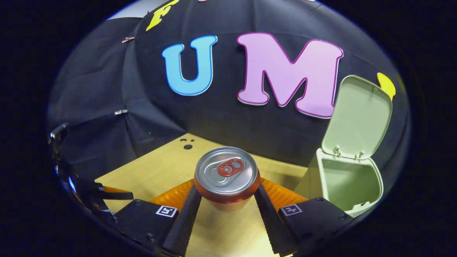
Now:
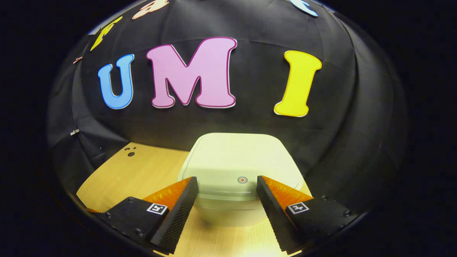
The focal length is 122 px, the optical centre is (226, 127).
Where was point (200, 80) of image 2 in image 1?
[306, 82]
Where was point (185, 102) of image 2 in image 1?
[282, 103]
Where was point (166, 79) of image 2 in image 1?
[264, 71]
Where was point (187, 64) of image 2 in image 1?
[292, 61]
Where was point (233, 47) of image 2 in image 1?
[341, 55]
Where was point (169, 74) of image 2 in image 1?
[268, 67]
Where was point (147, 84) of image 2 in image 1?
[233, 73]
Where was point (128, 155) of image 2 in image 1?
[184, 147]
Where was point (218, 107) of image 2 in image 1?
[317, 116]
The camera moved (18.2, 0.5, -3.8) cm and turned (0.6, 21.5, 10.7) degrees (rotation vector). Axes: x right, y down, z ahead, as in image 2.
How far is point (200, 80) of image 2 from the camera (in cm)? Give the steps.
Match in image 1: (306, 82)
Lens distortion: too large to triangulate
Depth ≈ 39.8 cm
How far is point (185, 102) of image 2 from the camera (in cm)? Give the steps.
Match in image 1: (282, 103)
Lens distortion: too large to triangulate
Depth ≈ 45.5 cm
